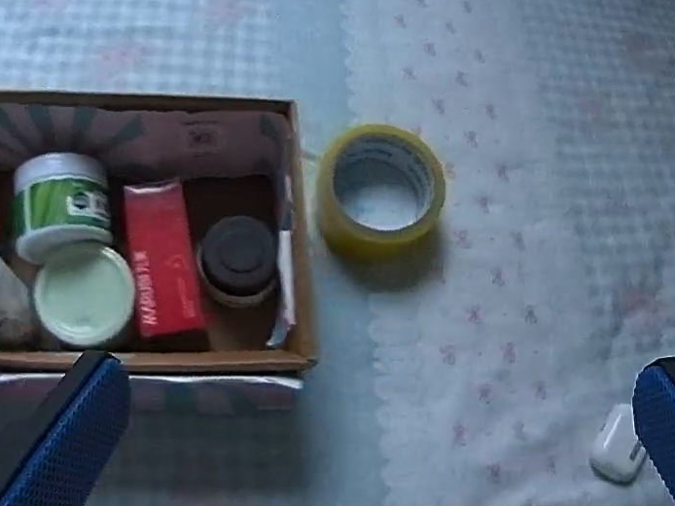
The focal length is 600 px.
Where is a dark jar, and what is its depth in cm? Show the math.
Pixel: (239, 261)
Edge pixels: (236, 215), (239, 308)
Span in the image = √((239 - 236)² + (308 - 215)²) = 93 px
True span ≈ 6.2 cm
Distance from the camera = focal length × true span / span in the image = 600 × 6.2 / 93 = 40.0 cm
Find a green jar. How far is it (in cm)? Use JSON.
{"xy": [62, 200], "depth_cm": 34.3}
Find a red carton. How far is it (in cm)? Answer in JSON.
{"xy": [162, 264], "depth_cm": 36.7}
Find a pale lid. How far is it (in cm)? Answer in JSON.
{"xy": [84, 295], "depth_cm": 34.7}
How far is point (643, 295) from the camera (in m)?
0.484
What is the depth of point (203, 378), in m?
0.295
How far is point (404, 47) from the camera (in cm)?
53.9
